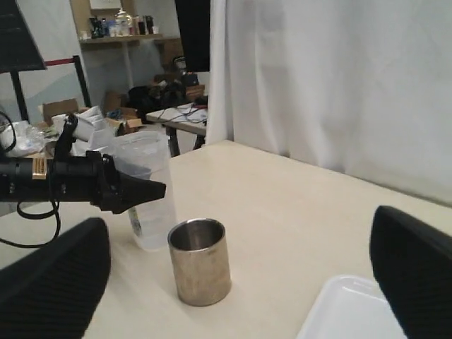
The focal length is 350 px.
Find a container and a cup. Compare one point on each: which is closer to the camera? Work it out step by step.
Container: at (142, 152), depth ≈ 47.8 cm
Cup: at (192, 258), depth ≈ 40.0 cm
Depths: 40.0 < 47.8
Closer: cup
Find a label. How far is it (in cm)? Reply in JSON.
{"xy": [39, 162], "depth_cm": 41.7}
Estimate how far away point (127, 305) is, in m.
0.43
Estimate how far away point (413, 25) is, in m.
0.56
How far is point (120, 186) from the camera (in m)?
0.44
